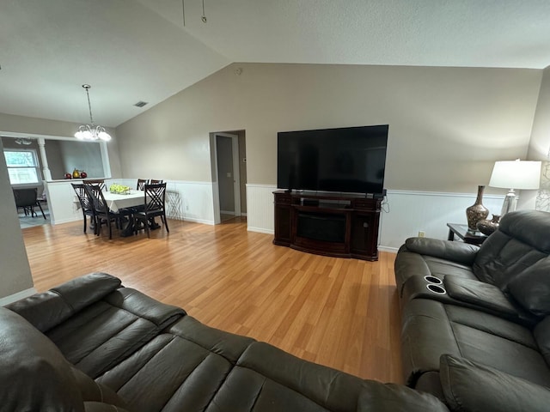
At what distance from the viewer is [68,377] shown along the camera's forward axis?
53 centimetres

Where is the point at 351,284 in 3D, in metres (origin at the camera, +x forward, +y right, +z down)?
(2.69, 0.91, 0.93)

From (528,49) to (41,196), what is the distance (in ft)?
37.9

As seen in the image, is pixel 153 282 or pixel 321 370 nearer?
pixel 321 370

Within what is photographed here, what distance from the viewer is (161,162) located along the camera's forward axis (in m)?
5.75

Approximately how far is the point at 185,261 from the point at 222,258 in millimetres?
526

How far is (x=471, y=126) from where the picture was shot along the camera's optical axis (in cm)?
301

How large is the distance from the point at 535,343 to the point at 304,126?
11.6 feet

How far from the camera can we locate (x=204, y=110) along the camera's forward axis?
4.83 m

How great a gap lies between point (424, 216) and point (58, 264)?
5.32 m

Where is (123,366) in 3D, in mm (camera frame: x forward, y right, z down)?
(1051, -699, 743)

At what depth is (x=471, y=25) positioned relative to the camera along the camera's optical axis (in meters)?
2.08

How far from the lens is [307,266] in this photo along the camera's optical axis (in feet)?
10.4

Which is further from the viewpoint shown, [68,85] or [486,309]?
[68,85]

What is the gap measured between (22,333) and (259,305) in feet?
6.16

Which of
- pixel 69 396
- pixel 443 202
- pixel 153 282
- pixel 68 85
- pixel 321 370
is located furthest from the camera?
pixel 68 85

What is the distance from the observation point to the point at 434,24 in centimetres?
215

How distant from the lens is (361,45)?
2.76 metres

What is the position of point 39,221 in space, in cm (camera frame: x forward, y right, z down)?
(560, -577, 39)

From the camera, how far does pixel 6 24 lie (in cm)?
273

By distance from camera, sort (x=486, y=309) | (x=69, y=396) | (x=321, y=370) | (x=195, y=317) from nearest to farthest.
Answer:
(x=69, y=396)
(x=321, y=370)
(x=486, y=309)
(x=195, y=317)

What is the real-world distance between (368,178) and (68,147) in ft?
31.4

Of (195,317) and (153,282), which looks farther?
(153,282)
